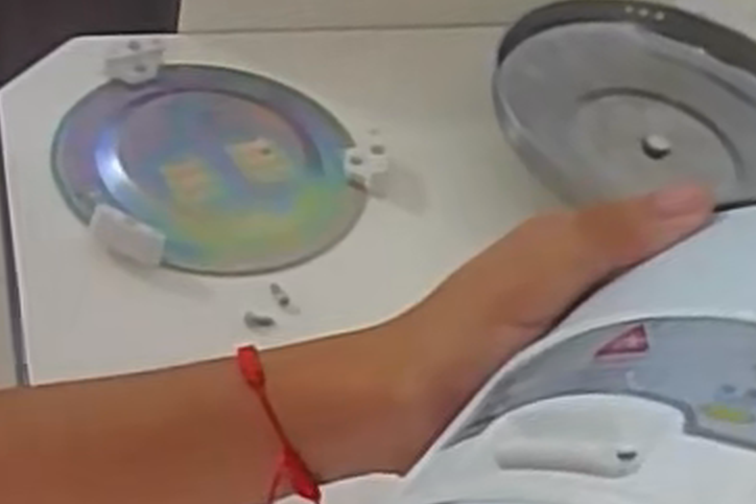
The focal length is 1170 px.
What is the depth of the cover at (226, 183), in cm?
58.8
